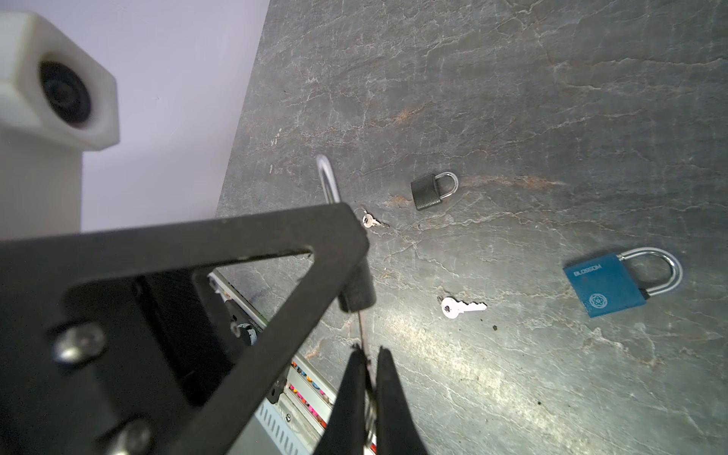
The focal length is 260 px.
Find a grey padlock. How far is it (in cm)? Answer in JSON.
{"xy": [425, 192], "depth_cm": 27.9}
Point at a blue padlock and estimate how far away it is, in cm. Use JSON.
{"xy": [605, 286], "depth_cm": 18.9}
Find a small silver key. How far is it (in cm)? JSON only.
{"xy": [453, 307], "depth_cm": 26.0}
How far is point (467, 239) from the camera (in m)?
0.262
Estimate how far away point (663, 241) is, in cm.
18.5
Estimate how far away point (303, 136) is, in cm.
43.0
